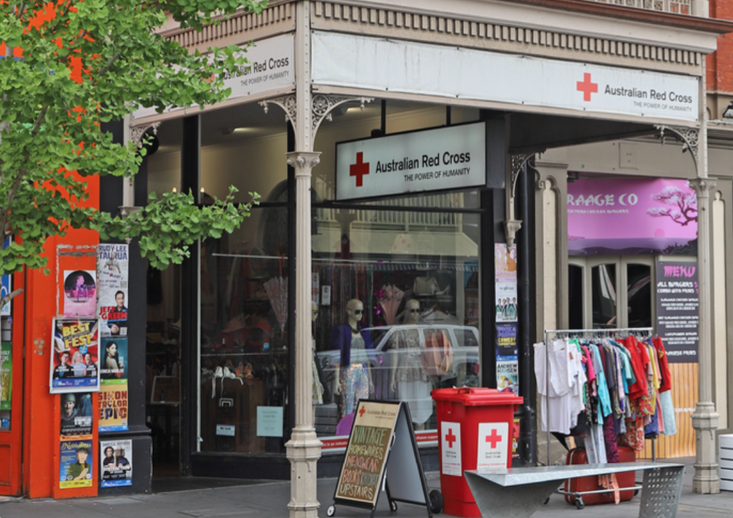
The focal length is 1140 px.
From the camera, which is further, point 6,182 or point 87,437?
point 87,437

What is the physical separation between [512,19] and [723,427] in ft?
25.0

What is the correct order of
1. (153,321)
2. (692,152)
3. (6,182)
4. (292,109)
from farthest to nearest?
(153,321) > (692,152) > (292,109) > (6,182)

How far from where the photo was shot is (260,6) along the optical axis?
873cm

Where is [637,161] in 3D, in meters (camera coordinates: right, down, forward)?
(3.62, -1.31, 15.19)

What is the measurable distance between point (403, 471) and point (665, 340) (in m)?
6.29

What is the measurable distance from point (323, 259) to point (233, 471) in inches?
103

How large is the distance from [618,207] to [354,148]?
4.37m

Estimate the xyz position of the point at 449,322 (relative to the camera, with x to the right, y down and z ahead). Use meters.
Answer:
(1.03, 0.78, 14.05)

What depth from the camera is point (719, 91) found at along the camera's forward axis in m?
15.8

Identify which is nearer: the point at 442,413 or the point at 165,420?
the point at 442,413

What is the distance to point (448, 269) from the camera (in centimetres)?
1407

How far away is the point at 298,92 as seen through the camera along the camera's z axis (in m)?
9.66

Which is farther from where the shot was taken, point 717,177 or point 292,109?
point 717,177

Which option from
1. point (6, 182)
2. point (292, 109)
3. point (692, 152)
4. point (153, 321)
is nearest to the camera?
point (6, 182)

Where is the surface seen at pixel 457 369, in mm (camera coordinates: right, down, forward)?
(1124, 1367, 14031)

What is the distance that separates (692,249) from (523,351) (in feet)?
10.4

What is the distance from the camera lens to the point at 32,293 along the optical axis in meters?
11.1

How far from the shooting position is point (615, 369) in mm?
11844

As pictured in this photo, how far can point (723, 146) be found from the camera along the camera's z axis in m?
15.9

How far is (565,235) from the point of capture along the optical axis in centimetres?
1464

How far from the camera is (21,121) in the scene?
26.5 ft

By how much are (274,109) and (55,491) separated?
15.8 ft
